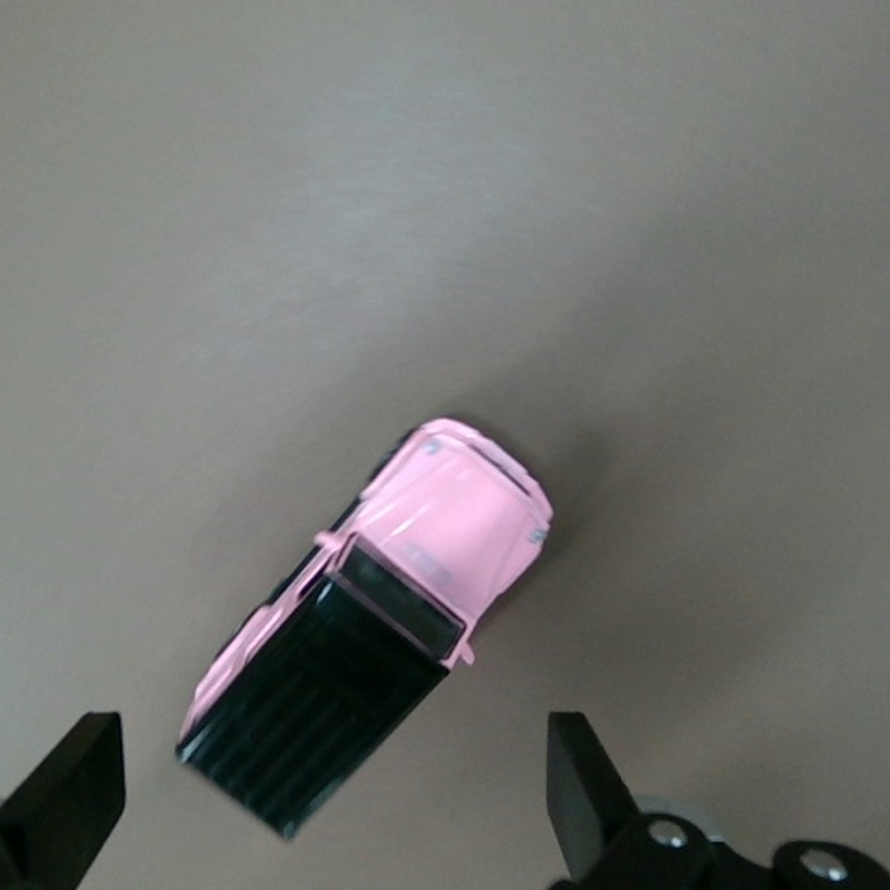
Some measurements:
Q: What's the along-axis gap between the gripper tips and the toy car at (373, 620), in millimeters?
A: 18mm forward.
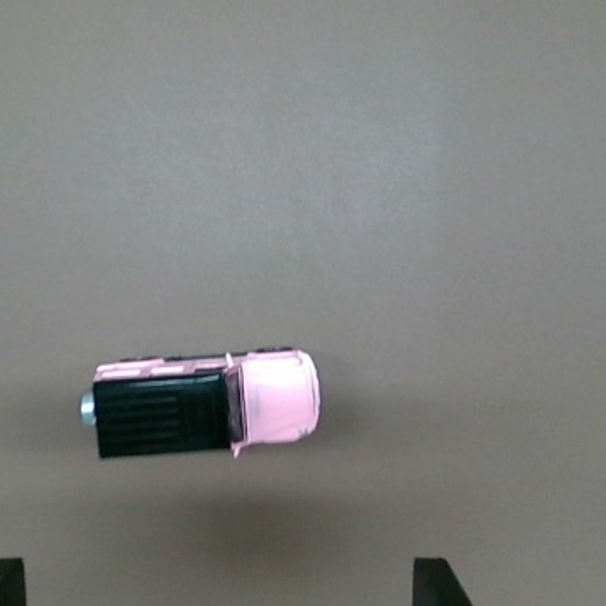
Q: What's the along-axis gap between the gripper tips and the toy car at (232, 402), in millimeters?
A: 186mm forward.
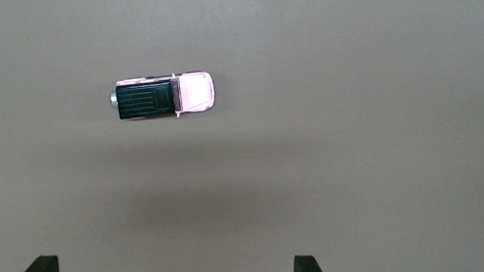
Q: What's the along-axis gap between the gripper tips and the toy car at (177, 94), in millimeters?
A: 339mm forward.
